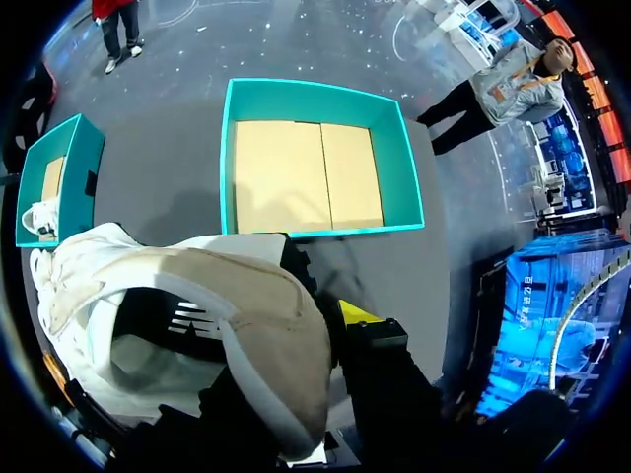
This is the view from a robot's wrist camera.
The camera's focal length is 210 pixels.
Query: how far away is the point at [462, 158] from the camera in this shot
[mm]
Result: Approximately 1897 mm.
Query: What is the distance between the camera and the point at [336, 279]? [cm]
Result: Around 46.4 cm.
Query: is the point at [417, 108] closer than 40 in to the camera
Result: No.
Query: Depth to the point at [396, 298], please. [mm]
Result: It's about 512 mm away.
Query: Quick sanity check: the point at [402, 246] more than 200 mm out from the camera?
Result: Yes.
